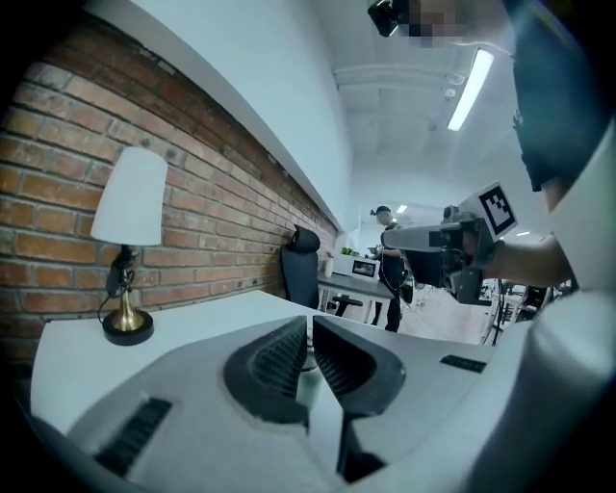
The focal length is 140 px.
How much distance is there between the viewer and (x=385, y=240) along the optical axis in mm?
171

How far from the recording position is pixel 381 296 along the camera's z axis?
43.01 inches

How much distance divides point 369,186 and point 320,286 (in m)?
2.187

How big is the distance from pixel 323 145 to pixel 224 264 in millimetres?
1088

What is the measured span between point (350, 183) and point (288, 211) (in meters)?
2.104

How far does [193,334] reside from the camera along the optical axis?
286mm

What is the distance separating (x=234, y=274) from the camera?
60.7cm

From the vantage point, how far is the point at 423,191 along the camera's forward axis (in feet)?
6.993

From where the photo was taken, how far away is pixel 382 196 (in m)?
2.422

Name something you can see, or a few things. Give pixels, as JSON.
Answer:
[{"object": "cup", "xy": [309, 386]}]

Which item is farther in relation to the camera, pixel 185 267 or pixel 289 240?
pixel 289 240

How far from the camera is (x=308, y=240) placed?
3.298 feet

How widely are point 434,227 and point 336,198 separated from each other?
1.571 meters

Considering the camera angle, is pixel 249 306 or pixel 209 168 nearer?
pixel 209 168

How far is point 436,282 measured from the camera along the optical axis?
0.634ft

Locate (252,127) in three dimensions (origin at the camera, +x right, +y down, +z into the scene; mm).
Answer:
(-217, -472, 456)

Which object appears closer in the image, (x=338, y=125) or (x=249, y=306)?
(x=249, y=306)

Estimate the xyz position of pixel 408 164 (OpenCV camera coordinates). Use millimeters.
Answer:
(1870, -1561, 2187)
